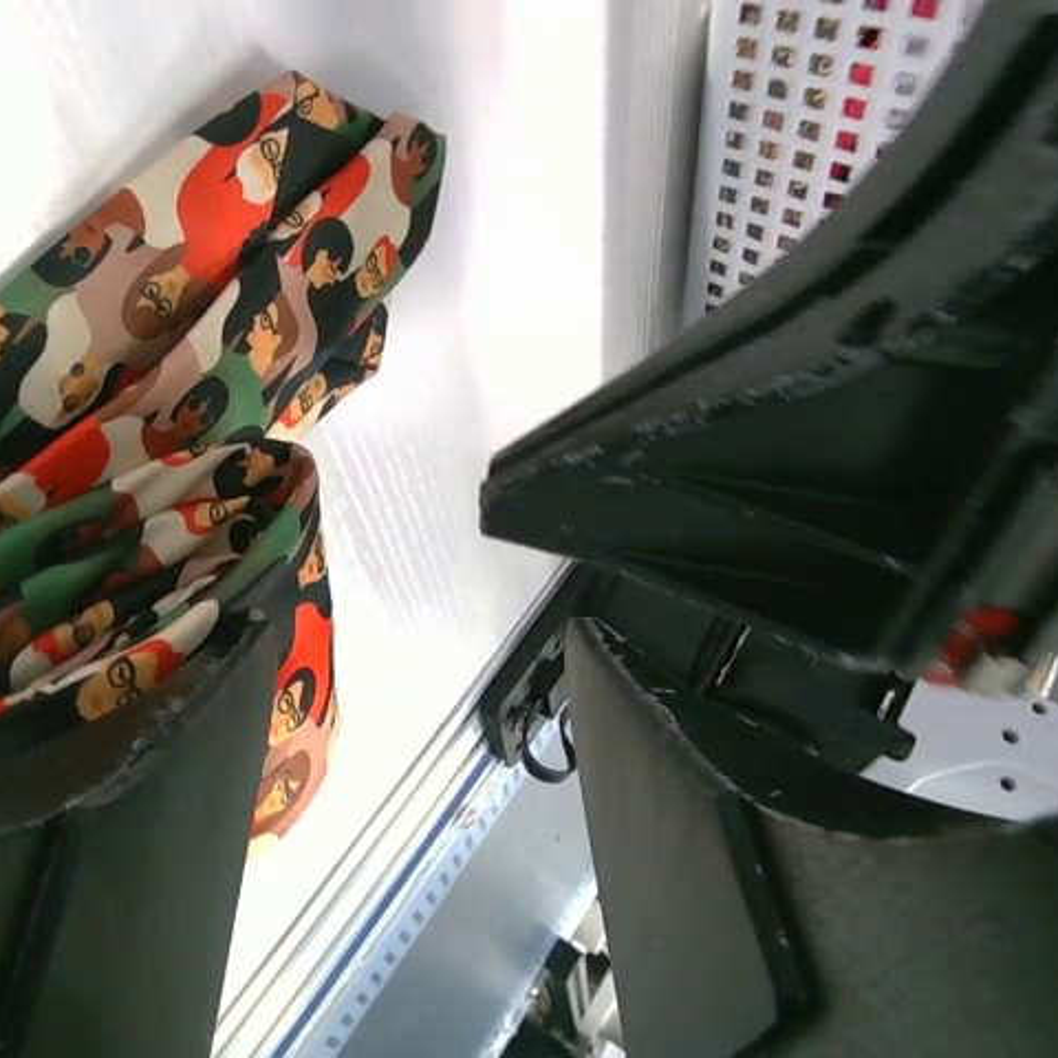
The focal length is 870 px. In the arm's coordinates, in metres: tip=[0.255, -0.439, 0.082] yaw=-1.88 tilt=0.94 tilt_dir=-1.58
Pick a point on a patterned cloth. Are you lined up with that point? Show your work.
Patterned cloth: at (18, 541)
Where the gripper would land, going straight down: (316, 576)
Gap right in the image ~ -0.037 m
Gap up in the image ~ 0.015 m
Image right, in the arm's axes = (cos(yaw), sin(yaw)) = (cos(-1.88), sin(-1.88)) = (-0.304, -0.953)
Image up, in the arm's axes = (-sin(yaw), cos(yaw)) = (0.953, -0.304)
Move = gap right * image right + gap up * image up = -0.037 * (-0.304, -0.953) + 0.015 * (0.953, -0.304) = (0.026, 0.031) m
New position = tip + move = (0.255, -0.439) + (0.026, 0.031) = (0.281, -0.408) m
Distance to move = sqrt(0.026**2 + 0.031**2) = 0.040 m
Lined up (within 0.02 m)? 0.040 >= 0.02, so no
